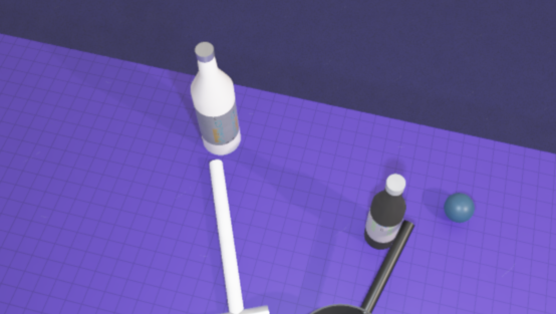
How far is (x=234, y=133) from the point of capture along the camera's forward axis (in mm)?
1294

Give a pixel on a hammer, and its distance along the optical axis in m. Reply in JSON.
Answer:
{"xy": [229, 264], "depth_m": 1.208}

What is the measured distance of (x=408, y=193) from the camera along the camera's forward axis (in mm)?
1291

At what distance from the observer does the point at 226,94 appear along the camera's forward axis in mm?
1173

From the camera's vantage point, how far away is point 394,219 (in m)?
1.113

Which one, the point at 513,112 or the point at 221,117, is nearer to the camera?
the point at 221,117

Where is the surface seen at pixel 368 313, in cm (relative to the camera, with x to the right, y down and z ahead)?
(14.9, 25.6, 109.1)

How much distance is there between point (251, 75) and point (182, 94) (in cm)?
100.7

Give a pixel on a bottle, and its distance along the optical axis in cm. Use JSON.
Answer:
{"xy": [215, 103], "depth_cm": 117.1}

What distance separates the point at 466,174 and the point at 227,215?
0.477 meters

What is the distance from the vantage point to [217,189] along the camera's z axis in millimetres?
1277

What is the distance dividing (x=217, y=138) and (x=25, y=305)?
17.69 inches

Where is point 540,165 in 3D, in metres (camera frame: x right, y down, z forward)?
(0.526, 0.016, 1.312)

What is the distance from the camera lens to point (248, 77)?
239.1cm

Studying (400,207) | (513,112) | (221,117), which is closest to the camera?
(400,207)

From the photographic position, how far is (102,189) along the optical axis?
4.298ft

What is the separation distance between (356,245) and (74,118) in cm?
63.1

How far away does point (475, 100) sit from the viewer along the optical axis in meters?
2.326

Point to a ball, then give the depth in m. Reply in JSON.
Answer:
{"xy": [459, 208], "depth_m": 1.216}
